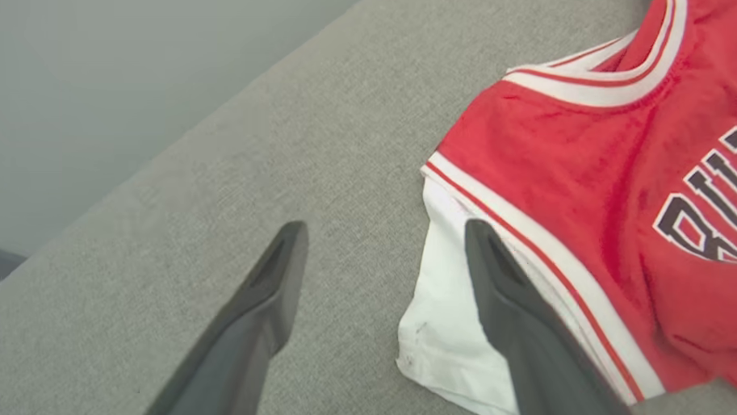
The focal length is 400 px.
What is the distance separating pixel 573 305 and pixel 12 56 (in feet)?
1.74

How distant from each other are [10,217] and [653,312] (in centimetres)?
67.8

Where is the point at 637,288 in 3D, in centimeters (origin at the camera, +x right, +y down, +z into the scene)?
(12.3, 3.7, 17.7)

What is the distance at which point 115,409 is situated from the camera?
22.7cm

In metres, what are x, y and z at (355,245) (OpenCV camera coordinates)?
(-0.008, 0.023, 0.234)

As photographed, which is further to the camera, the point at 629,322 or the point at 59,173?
the point at 59,173

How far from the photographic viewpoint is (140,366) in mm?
234

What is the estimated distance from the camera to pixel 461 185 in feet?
0.73

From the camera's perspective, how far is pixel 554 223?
0.20 metres

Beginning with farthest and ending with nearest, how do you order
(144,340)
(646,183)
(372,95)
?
(372,95) > (144,340) > (646,183)

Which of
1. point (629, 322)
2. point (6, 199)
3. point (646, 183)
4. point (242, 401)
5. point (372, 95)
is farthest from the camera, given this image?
point (6, 199)

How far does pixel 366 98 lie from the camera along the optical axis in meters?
0.28

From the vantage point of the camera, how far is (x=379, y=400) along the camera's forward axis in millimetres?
198

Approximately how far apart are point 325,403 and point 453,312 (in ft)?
0.27

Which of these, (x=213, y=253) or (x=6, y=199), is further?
(x=6, y=199)

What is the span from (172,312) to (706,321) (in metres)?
0.28

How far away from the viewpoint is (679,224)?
0.20m

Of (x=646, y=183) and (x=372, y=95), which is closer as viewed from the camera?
(x=646, y=183)

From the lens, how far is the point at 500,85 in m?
0.24

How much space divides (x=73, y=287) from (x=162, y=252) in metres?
0.07

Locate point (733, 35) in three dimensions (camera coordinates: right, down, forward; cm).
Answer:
(22.6, -10.6, 23.2)

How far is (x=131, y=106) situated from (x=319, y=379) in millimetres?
448

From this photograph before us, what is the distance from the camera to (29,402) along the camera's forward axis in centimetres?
24.5
